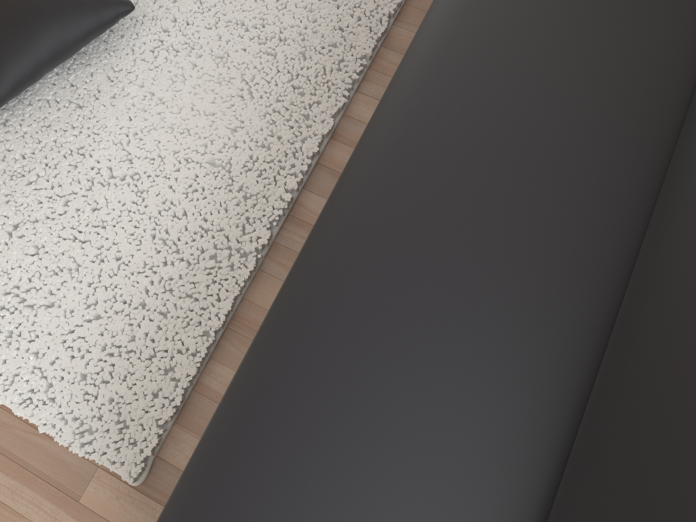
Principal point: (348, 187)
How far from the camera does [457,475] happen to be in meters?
0.98

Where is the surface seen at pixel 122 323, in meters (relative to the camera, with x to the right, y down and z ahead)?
(-0.58, 0.35, 1.54)

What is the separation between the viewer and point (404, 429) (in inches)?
39.6

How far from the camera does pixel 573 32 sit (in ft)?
4.12

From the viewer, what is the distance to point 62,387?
1.49 m

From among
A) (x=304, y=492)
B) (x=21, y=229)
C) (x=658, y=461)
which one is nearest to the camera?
(x=658, y=461)

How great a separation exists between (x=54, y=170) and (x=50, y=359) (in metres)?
0.52

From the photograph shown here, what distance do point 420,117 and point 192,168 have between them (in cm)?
76

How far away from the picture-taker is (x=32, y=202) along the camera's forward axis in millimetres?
1676

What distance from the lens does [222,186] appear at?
166 cm

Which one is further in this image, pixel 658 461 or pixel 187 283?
pixel 187 283

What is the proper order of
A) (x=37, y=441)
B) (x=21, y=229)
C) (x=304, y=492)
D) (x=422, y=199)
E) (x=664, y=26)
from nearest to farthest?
(x=304, y=492) → (x=422, y=199) → (x=664, y=26) → (x=37, y=441) → (x=21, y=229)

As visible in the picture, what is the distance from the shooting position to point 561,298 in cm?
107

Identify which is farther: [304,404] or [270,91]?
[270,91]

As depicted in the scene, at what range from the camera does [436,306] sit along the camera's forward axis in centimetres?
107

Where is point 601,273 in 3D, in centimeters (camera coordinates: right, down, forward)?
(46, 16, 108)

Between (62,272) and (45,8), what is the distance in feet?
2.46

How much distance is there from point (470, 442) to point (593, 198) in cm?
50

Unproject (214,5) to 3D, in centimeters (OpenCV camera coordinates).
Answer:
(-42, -57, 189)

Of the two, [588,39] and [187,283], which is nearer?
[588,39]

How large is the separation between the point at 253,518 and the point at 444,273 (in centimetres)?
52

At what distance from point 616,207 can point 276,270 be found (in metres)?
0.87

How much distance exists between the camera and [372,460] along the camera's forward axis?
992mm
